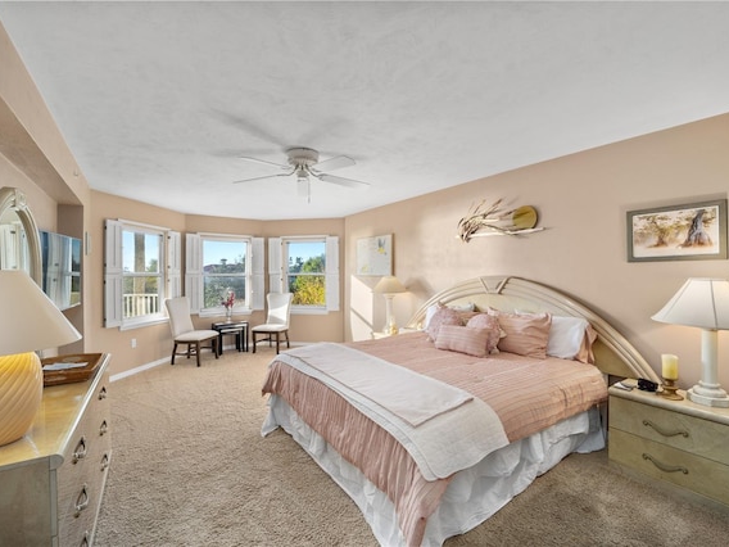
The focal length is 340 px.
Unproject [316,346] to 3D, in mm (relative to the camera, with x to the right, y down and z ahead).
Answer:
(-454, 683, 3185)

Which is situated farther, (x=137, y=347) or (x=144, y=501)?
(x=137, y=347)

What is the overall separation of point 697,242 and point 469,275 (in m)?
2.00

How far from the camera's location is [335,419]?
88.4 inches

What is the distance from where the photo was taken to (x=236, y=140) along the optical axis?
2689 millimetres

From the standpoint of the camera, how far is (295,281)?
6.57 metres

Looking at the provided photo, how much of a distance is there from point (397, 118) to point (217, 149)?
157 cm

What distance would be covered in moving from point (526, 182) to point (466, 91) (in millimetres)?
1780

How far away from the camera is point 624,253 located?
2.79 meters

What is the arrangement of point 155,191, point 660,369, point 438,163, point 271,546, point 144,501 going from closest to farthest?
point 271,546 < point 144,501 < point 660,369 < point 438,163 < point 155,191

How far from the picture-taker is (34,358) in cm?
129

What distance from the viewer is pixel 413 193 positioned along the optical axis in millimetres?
4570

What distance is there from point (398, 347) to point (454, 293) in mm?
1188

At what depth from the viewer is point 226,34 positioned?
1522 mm

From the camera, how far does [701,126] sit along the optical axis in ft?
7.86

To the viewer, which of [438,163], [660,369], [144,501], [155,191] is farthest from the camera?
[155,191]

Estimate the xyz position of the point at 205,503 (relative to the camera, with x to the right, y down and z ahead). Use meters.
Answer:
(-0.98, 1.43, 2.09)

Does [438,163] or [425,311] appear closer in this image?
[438,163]

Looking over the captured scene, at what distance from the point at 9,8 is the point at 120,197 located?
12.3 ft

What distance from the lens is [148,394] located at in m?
3.92

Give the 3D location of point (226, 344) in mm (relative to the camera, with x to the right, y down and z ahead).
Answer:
(-2492, 1285, 6101)

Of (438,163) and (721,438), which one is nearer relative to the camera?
(721,438)

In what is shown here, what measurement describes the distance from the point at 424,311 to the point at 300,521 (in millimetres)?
2990
